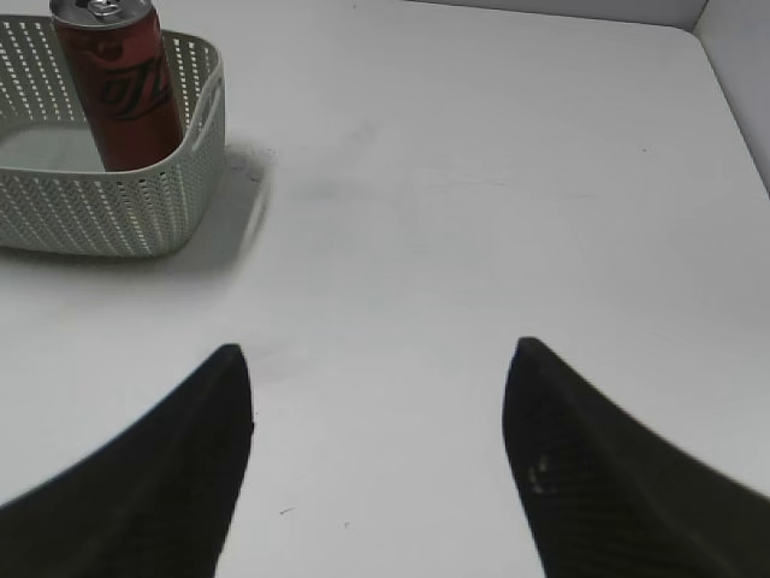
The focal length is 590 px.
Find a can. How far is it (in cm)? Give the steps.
Location: (111, 39)
Opposite edges: (76, 88), (167, 69)
Span in the image = √((167 − 76)² + (88 − 69)²) = 93 px
Physical span ≈ 5.1 cm
Distance from the camera = focal length × physical span / span in the image = 590 × 5.1 / 93 = 32.4 cm
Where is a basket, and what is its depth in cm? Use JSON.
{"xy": [146, 211], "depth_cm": 34.0}
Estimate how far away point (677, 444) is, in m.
0.333
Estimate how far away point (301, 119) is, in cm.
49.5
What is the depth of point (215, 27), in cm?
57.5
